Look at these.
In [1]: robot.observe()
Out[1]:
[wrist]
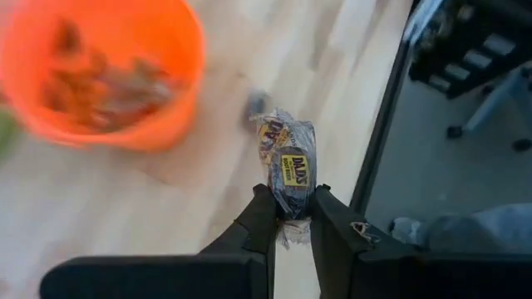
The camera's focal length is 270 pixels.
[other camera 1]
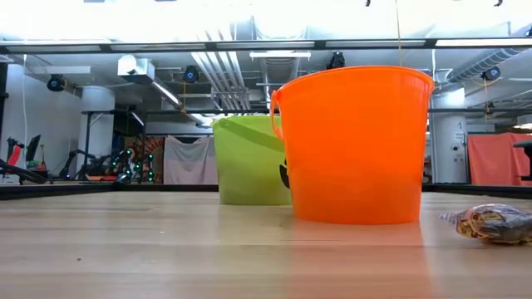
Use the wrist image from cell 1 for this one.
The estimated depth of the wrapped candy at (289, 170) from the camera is eleven centimetres.
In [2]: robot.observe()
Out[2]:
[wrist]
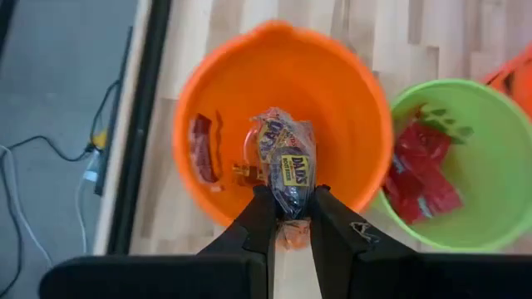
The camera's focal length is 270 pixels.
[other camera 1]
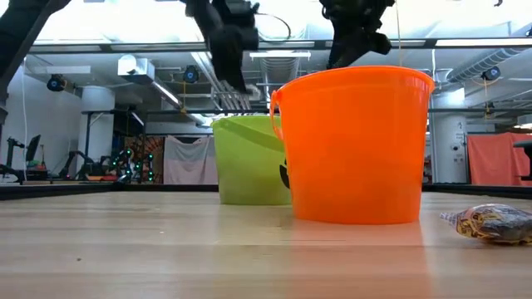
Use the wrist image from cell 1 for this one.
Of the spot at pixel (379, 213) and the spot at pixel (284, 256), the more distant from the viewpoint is the spot at pixel (379, 213).
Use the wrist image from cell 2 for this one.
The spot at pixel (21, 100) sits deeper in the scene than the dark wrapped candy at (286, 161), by one hundred nine centimetres.
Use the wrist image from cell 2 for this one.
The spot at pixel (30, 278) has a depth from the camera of one hundred twelve centimetres.
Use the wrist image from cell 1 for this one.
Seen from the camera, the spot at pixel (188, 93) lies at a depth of twenty centimetres.
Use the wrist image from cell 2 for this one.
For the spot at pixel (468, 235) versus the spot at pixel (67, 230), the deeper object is the spot at pixel (67, 230).
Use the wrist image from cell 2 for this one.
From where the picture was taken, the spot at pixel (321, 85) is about twenty-six centimetres away.
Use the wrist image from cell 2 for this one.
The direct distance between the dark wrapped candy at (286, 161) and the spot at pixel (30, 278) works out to one hundred fifty-two centimetres.
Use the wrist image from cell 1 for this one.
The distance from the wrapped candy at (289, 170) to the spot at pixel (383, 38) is thirty-six centimetres.
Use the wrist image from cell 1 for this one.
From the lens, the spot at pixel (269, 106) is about thirty-three centimetres away.
